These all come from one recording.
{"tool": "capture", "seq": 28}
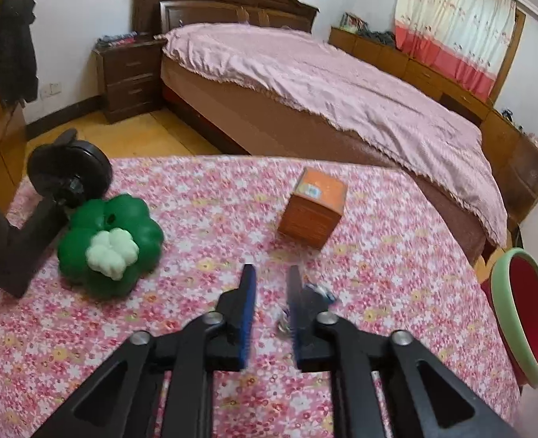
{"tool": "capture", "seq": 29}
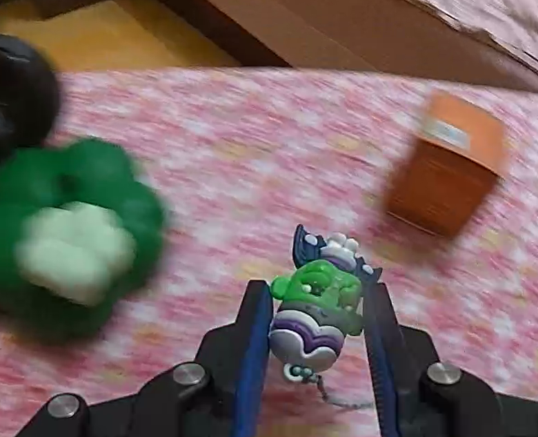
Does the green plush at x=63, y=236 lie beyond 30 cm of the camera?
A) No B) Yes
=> A) No
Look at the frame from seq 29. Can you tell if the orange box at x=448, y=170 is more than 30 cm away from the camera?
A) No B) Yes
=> A) No
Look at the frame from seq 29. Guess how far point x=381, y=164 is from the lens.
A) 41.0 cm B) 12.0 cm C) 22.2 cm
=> C) 22.2 cm
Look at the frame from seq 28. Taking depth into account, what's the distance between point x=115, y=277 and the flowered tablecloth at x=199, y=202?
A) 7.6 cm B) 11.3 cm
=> B) 11.3 cm
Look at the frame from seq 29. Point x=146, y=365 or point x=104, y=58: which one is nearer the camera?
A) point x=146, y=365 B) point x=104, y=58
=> A) point x=146, y=365
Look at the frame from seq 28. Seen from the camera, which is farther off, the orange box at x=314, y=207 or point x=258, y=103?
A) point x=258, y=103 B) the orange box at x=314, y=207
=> A) point x=258, y=103
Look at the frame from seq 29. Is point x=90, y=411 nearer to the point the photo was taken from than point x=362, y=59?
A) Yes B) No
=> A) Yes
